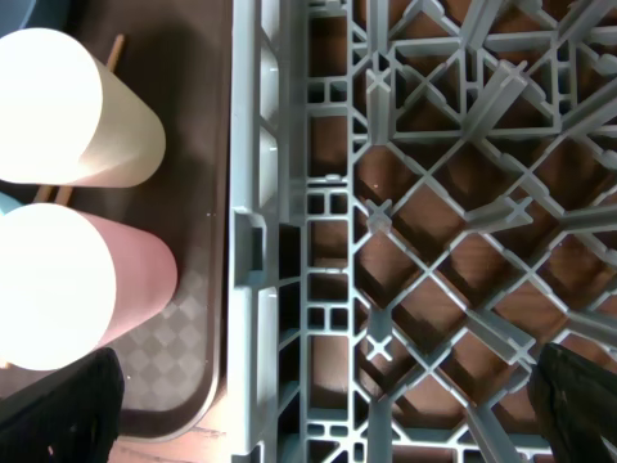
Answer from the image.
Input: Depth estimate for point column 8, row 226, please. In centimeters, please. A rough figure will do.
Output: roughly 20 centimeters
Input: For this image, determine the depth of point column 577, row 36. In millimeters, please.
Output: roughly 226 millimeters
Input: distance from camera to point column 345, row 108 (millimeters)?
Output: roughly 250 millimeters
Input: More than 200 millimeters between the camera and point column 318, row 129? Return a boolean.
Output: true
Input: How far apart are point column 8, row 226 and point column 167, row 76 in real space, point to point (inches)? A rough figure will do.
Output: roughly 5 inches
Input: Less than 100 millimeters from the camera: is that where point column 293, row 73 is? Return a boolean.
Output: false
